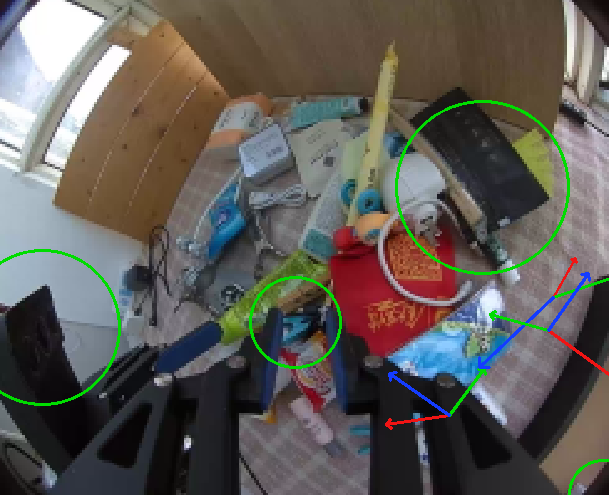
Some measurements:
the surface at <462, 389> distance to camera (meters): 0.061
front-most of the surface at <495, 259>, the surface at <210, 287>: surface at <495, 259>
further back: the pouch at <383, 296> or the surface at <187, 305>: surface at <187, 305>
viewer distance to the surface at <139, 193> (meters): 0.398
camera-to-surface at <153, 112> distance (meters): 0.360
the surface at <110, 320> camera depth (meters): 0.445
